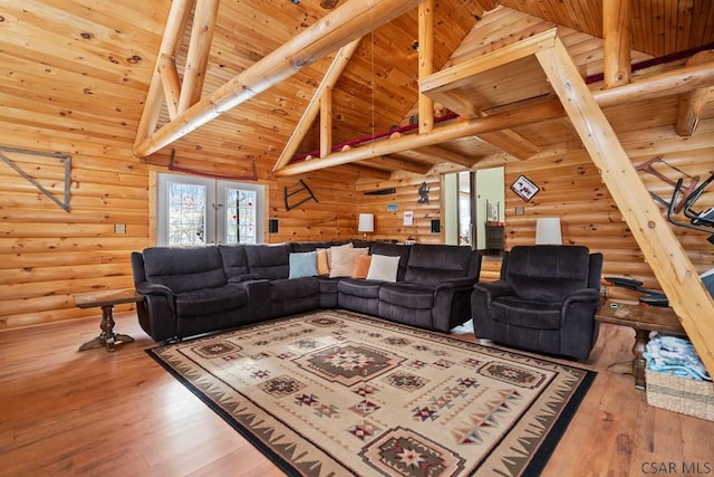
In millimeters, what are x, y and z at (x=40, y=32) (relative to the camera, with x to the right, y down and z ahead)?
(-3067, -1991, 3270)

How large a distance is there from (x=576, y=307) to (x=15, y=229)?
5971mm

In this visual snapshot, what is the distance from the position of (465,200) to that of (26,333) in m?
7.41

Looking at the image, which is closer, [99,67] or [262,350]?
[262,350]

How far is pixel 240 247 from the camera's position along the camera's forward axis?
4664mm

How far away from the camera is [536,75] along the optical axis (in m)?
2.75

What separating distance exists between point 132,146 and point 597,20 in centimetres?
622

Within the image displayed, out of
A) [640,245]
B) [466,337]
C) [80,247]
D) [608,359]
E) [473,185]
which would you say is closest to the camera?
[640,245]

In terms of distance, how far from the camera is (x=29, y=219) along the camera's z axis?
402cm

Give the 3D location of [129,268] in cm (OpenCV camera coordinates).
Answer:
(-320, 42, 475)

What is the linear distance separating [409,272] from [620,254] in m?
2.87

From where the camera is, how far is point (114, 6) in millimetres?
3332

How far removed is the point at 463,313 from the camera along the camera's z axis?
3.81m

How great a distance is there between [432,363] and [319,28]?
2.61 m

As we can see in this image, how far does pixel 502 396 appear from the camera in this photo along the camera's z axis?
7.40 feet

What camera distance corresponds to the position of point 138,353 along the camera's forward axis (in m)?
3.10

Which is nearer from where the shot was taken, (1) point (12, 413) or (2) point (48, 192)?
(1) point (12, 413)

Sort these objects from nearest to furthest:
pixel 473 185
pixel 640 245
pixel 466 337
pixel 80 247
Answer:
pixel 640 245, pixel 466 337, pixel 80 247, pixel 473 185

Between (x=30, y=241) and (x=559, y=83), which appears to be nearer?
(x=559, y=83)

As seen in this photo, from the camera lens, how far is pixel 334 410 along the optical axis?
82.4 inches

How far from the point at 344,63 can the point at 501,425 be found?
16.4ft

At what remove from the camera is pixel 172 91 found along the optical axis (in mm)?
3703

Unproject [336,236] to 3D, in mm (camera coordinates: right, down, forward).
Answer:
(-459, -50, 7504)
